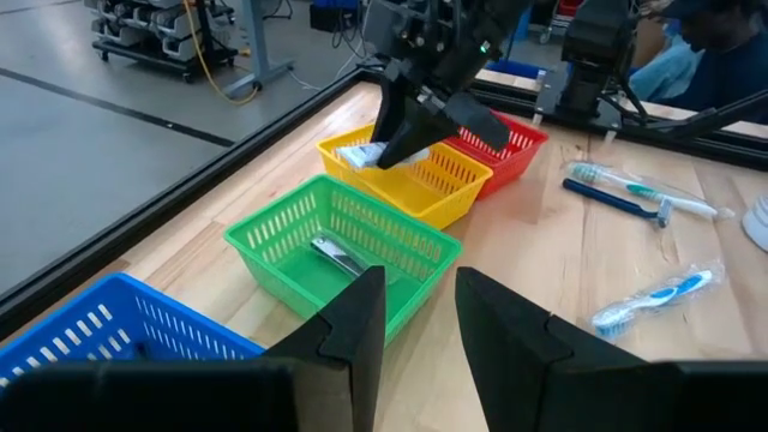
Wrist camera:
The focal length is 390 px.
Moving sideways at a steady speed, the blue basket near 124,323 would exit the picture quickest by heading which way, left or right?

left

Suppose the image is mirrored so that its left and right trade places. Is the blue basket near 124,323 then on the right or left side?

right

